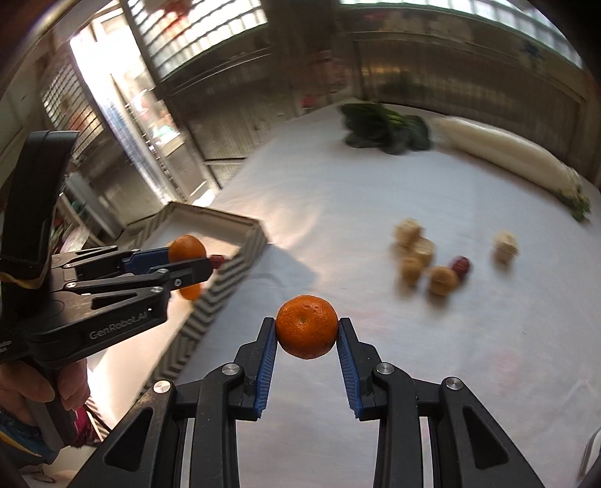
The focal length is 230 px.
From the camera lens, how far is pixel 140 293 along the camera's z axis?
9.3cm

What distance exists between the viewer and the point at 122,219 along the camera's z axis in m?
1.867

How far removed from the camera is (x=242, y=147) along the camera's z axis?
847 mm

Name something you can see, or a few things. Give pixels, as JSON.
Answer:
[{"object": "long white radish", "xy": [507, 160]}]

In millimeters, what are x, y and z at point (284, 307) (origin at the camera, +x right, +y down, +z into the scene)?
(-9, 21, 117)

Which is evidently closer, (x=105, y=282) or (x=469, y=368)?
(x=105, y=282)

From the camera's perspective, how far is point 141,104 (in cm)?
113.2

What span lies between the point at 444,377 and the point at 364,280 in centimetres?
11.8

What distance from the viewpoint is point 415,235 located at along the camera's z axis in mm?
209

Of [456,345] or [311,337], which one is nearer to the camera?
[311,337]

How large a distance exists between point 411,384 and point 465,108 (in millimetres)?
611

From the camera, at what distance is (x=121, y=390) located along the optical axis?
7.81 inches

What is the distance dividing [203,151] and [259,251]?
3.283 feet

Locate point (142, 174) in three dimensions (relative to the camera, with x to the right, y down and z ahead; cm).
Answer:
(-124.0, -71.3, 138.4)

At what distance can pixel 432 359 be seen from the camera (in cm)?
15.9

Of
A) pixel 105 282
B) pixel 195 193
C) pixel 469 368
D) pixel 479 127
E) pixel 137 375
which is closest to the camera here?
pixel 105 282

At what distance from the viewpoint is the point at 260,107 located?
0.637m
